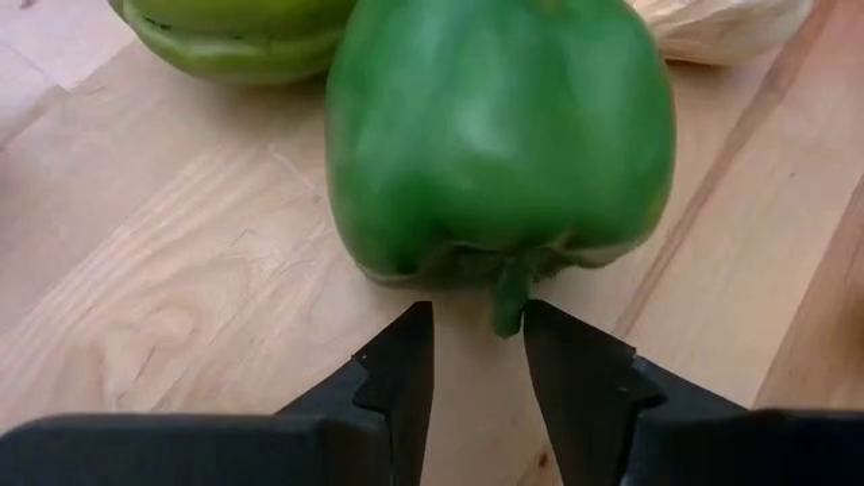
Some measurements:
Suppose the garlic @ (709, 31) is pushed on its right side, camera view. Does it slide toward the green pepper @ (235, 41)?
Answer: yes
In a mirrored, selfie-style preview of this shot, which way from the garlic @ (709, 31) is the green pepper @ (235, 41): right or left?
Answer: right
